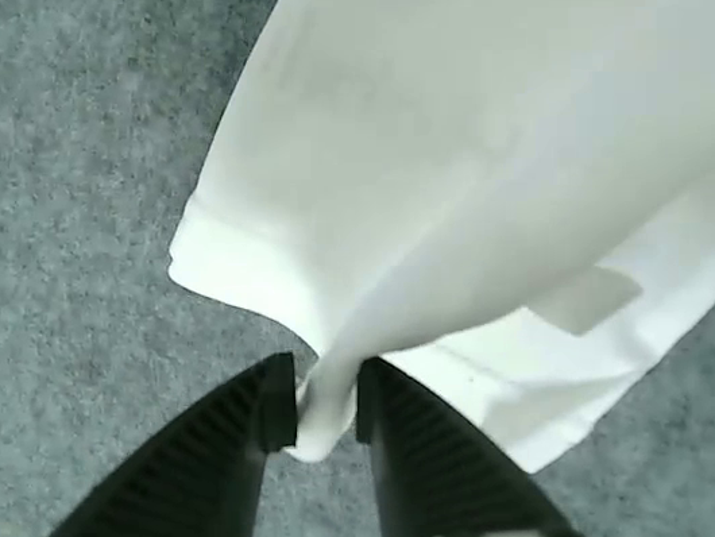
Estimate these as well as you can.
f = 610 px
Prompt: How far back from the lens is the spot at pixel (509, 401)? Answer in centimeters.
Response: 16.4 centimeters

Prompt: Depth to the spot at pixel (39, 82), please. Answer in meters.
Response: 0.189 meters

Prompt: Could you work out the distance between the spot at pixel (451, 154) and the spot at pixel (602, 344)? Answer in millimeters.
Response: 61 millimeters

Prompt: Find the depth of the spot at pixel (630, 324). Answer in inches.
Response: 6.0 inches

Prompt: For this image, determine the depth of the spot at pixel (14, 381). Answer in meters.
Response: 0.233 meters

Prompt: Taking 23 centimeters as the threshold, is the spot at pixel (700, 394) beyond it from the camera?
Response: no

